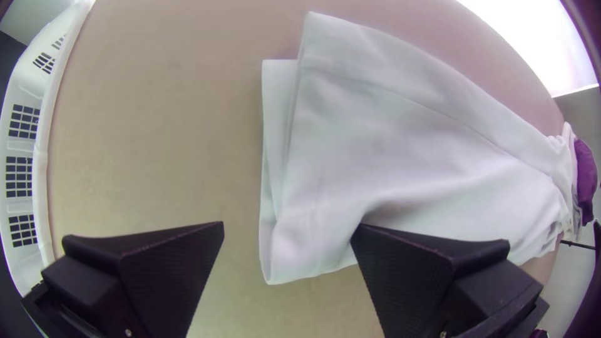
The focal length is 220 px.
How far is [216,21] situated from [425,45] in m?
0.190

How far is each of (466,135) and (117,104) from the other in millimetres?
287

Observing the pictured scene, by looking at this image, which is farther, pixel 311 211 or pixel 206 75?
pixel 206 75

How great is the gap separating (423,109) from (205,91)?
15.2cm

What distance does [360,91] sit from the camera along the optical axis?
117mm

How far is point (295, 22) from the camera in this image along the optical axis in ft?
0.462

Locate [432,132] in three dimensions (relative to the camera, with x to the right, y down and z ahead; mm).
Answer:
(103, -28, 123)

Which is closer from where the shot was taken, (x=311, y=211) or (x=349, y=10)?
(x=311, y=211)

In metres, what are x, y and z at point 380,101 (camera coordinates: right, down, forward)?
(0.058, -0.044, 0.119)

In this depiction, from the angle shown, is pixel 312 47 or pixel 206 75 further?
pixel 206 75

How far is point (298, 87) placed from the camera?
117mm

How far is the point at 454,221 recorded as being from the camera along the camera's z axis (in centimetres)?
11.9

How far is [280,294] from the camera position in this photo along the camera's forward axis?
0.459ft

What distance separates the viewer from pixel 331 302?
142mm

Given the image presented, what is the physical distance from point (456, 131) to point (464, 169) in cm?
3.0

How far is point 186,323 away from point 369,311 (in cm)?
14.6

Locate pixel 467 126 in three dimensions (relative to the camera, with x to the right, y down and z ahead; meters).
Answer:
(0.148, -0.038, 0.126)

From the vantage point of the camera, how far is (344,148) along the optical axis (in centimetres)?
11.8

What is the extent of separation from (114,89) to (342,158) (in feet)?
0.628

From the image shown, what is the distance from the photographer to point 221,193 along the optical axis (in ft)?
0.452

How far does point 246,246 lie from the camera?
13.9 centimetres
